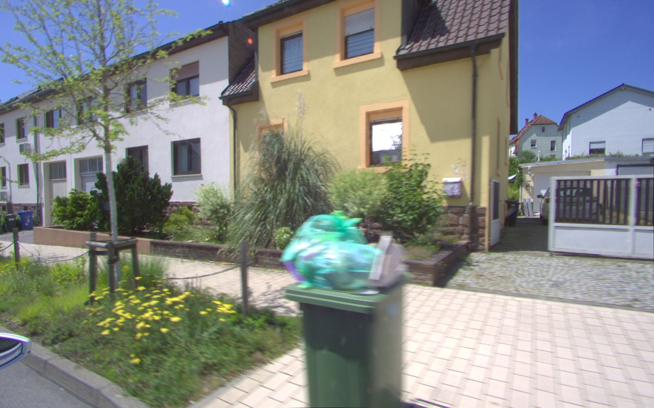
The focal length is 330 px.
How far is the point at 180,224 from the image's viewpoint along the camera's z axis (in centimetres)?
1048

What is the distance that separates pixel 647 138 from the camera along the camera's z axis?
116 feet

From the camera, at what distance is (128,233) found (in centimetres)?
1089

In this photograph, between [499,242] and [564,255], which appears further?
[499,242]

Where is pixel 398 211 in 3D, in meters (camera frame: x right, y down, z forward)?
(1.36, 0.02, 6.39)

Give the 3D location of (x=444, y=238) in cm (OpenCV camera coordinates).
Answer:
(276, 64, 788)

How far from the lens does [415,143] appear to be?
8.29 metres

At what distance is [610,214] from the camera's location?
6454 millimetres

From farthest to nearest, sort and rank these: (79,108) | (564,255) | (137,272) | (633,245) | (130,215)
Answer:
(130,215)
(564,255)
(633,245)
(137,272)
(79,108)

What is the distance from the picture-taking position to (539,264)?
6.46m

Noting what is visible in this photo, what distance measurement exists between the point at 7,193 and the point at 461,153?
28.2 m

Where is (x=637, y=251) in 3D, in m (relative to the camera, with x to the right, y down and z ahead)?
(5.86, 0.76, 6.33)

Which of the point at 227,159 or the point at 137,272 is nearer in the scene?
the point at 137,272

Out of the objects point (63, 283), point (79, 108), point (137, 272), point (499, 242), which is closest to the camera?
point (79, 108)

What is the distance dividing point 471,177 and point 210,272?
6.11 m

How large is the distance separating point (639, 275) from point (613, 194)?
1649 mm

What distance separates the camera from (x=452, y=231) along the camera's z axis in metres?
7.75

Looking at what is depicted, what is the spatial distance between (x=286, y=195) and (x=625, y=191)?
21.7ft

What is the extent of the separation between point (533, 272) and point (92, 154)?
1912cm

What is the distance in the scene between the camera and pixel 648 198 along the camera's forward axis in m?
6.18

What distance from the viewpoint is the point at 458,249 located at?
675 centimetres

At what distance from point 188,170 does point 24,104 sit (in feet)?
32.1
